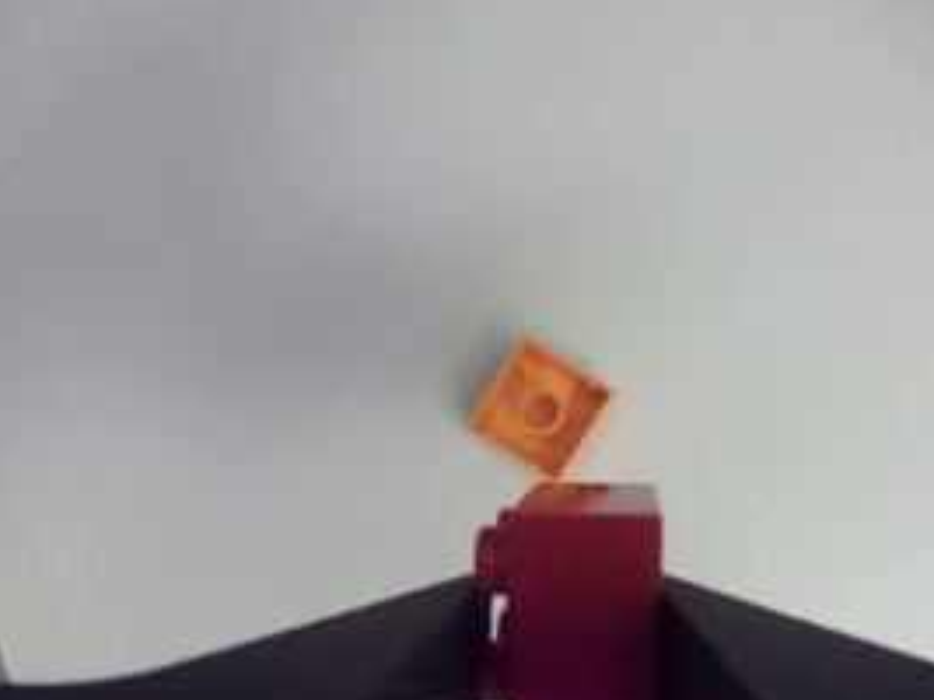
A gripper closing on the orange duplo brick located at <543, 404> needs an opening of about 3.0cm.
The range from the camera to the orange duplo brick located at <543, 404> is 22.9cm.
